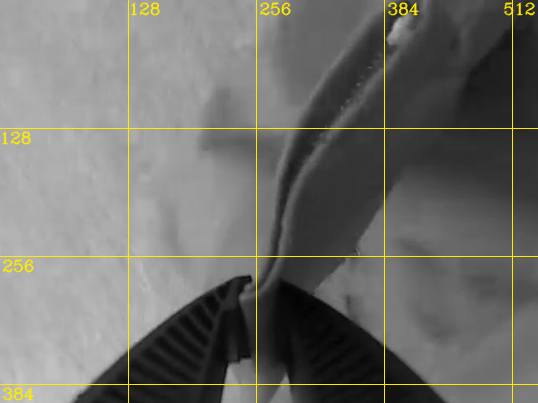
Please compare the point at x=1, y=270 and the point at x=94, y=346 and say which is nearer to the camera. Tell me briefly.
It looks like the point at x=94, y=346 is nearer.
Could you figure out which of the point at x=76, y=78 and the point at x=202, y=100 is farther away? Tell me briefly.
The point at x=76, y=78 sits farther back.
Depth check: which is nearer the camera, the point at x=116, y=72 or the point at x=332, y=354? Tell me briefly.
The point at x=332, y=354 is closer to the camera.
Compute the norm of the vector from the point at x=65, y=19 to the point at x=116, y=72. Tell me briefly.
It's about 2.4 inches.
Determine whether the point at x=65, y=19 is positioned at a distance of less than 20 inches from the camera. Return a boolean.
true
